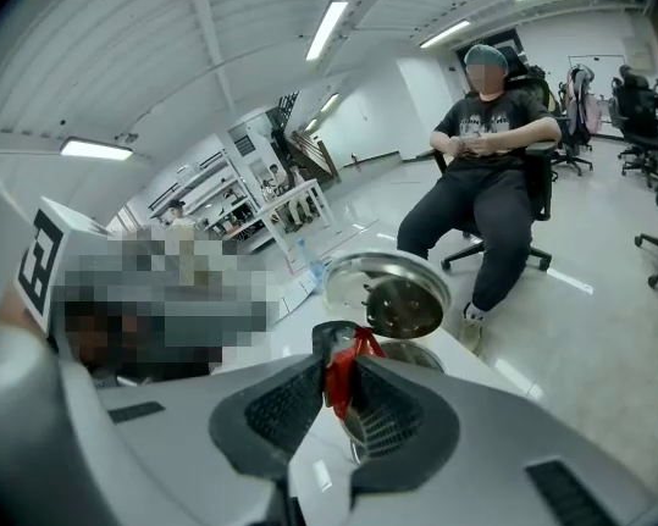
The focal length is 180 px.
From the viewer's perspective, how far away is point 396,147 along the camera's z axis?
4189 mm

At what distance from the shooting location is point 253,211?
11.556ft

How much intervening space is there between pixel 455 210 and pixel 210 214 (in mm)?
3964

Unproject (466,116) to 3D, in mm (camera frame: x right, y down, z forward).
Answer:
(666, -728, 626)

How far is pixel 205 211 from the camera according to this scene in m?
3.24

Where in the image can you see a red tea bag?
(343, 361)

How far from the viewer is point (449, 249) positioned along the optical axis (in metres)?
1.20

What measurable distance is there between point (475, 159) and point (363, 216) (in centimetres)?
195.7

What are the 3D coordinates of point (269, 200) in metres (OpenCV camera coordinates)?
(-0.761, -0.789, 2.230)

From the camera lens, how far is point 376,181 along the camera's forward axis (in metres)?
3.92

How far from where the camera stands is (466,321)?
670mm

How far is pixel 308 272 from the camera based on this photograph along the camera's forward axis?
3.147 ft

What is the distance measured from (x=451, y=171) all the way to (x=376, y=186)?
3123 millimetres

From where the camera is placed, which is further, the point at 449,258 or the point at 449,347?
the point at 449,258

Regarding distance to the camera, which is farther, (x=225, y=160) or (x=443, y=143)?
(x=225, y=160)

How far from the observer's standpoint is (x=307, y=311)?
729 millimetres

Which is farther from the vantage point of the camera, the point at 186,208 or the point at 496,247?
the point at 186,208

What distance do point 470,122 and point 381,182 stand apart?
328.8 cm
